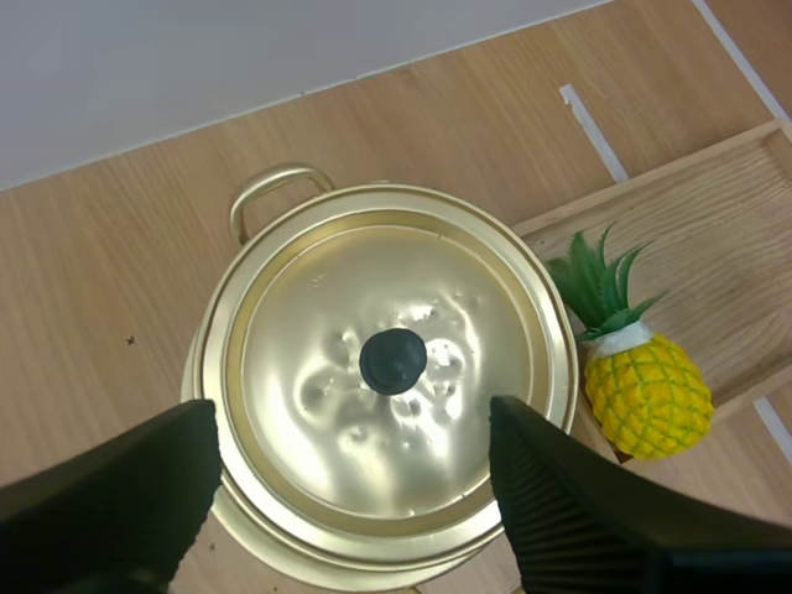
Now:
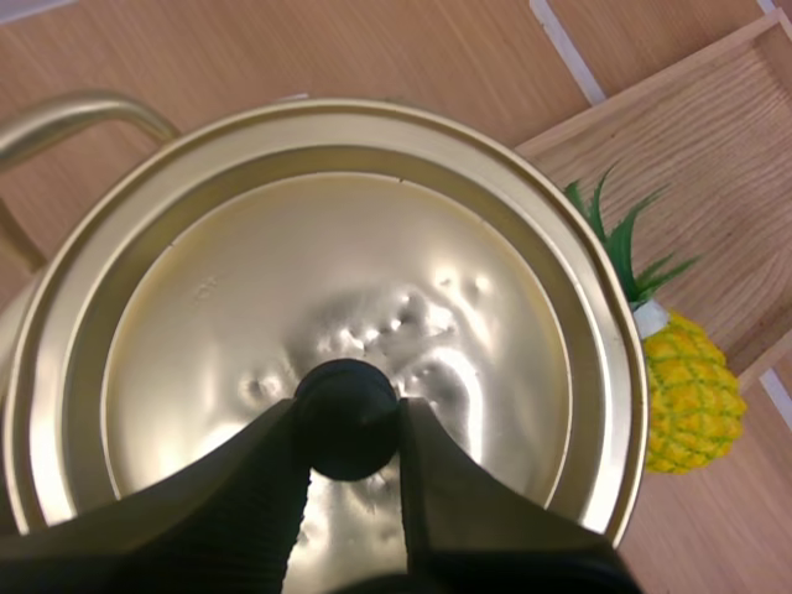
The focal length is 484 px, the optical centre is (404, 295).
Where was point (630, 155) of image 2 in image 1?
[646, 223]
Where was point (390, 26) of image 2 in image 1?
[466, 124]
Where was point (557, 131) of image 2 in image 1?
[583, 201]
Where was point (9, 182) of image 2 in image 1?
[216, 212]
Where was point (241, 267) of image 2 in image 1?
[359, 265]
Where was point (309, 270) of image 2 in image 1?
[399, 270]
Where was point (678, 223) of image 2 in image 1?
[685, 278]
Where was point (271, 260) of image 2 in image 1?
[377, 263]
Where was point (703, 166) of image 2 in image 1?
[710, 235]
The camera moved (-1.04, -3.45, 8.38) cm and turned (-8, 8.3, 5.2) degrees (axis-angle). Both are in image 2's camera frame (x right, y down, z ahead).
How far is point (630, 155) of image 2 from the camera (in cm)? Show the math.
In image 1: (646, 223)
Lens distortion: small
Corrected for the turn = (646, 223) rotated by (8, -8.3, -5.2) degrees = (560, 140)
Disparity in x = 560 - 630 = -70 px
Pixels from centre = 560 - 404 = 156 px
Depth = (focal length · move right - pixels from centre · move ahead) / disparity = (484 · (-1.04) - 156 · 8.38) / (-70) = (-503.36 - 1307.28) / (-70) = -1810.64 / (-70) = 25.9 cm
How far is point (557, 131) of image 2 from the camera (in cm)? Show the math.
In image 1: (583, 201)
Lens distortion: small
Corrected for the turn = (583, 201) rotated by (8, -8.3, -5.2) degrees = (500, 121)
Disparity in x = 500 - 557 = -57 px
Pixels from centre = 500 - 404 = 96 px
Depth = (focal length · move right - pixels from centre · move ahead) / disparity = (484 · (-1.04) - 96 · 8.38) / (-57) = (-503.36 - 804.48) / (-57) = -1307.84 / (-57) = 22.9 cm
